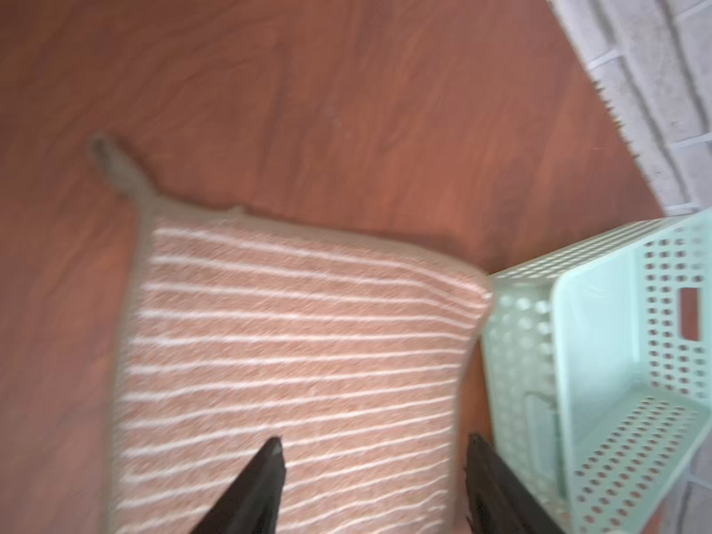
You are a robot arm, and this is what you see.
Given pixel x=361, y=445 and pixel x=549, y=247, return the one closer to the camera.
pixel x=361, y=445
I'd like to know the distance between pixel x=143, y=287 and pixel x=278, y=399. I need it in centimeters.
9.7 cm
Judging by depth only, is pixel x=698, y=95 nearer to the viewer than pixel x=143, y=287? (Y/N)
N
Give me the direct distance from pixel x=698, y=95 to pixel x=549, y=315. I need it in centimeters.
37.8 cm
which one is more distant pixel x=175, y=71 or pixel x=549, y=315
pixel x=549, y=315
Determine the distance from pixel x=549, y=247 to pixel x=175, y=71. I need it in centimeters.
34.8 cm
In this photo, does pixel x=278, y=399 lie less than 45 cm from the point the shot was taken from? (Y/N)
Y
